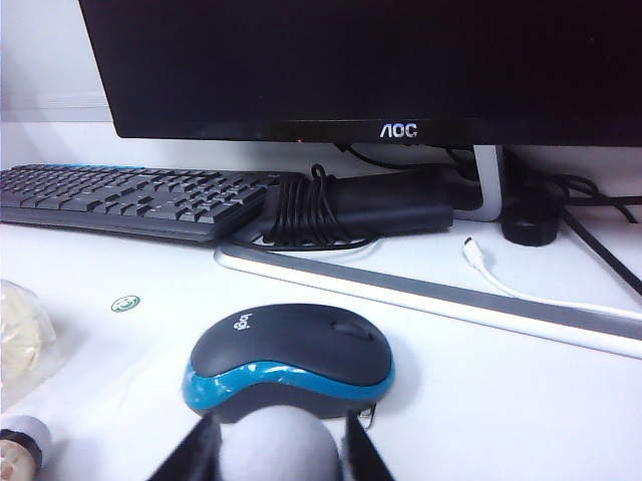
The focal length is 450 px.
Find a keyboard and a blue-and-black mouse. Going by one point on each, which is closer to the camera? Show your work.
Keyboard: at (202, 205), depth ≈ 38.0 cm
Blue-and-black mouse: at (315, 358), depth ≈ 19.2 cm
Comparison: 19.2 < 38.0
Closer: blue-and-black mouse
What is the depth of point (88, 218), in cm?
40.3
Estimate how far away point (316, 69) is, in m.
0.28
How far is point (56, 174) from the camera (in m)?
0.54
